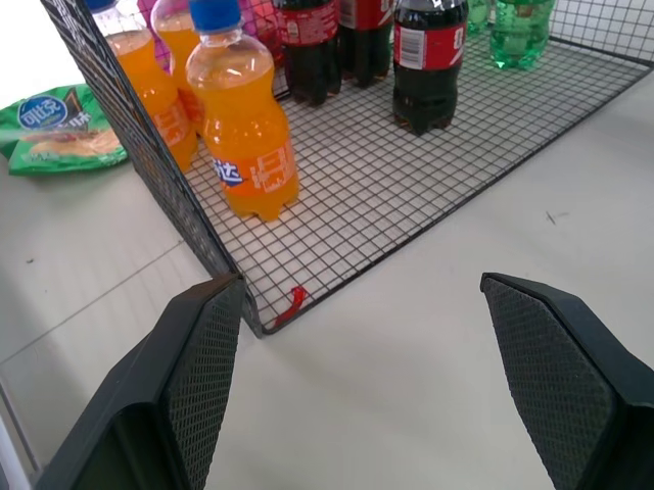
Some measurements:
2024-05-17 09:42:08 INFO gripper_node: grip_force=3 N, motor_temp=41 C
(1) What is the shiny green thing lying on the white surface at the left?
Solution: A packaged snack bag
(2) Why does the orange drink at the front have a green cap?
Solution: Its cap is actually blue, not green.
(3) Does the green chip bag near [57, 130] fall at a range of less than 62 cm from the camera? (yes/no)
Solution: Yes
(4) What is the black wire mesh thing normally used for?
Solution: It is normally used for holding or displaying items, like a basket or shelf.
(5) Does the surface at [257, 68] lie farther from the camera than the surface at [416, 130]? (yes/no)
Solution: No
(6) How far is the surface at [344, 336] from where the picture was taken?
Solution: 24.5 cm
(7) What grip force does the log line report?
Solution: 3 N
